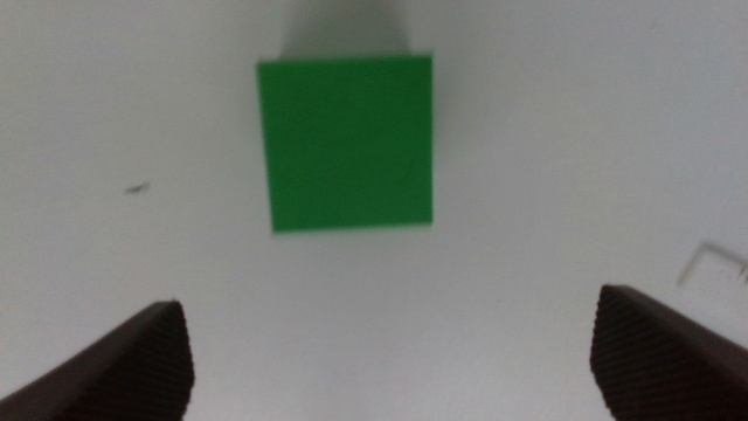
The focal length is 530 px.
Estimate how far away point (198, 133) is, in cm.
20.5
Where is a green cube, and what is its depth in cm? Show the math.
Position in the image: (346, 143)
Endpoints: (344, 58), (354, 227)
Span in pixels = √((354 − 344)² + (227 − 58)²) = 169 px
True span ≈ 5.0 cm
Distance = focal length × true span / span in pixels = 530 × 5.0 / 169 = 15.7 cm
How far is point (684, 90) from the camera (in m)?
0.209
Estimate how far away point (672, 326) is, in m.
0.095
